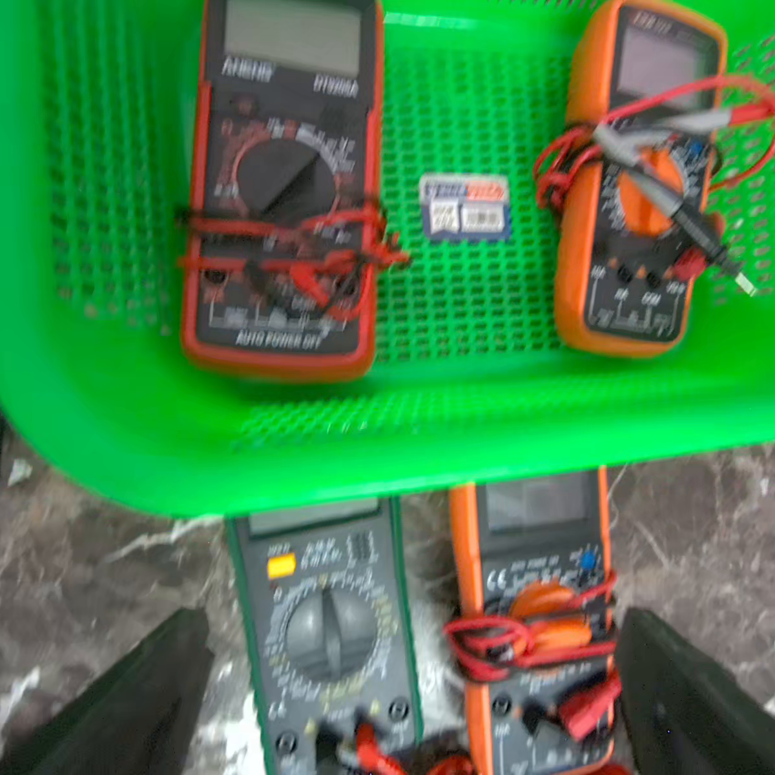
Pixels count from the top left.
Q1. For someone standing across from the camera and looking straight back at it, is the red-black multimeter near [281, 195] to the left or right of the orange multimeter near [631, 192]?
A: right
B: left
A1. A: right

Q2. Approaching the red-black multimeter near [281, 195] to sweep it over to the orange multimeter near [631, 192]: come at it from the left or right, in camera terms?
A: left
B: right
A2. A: left

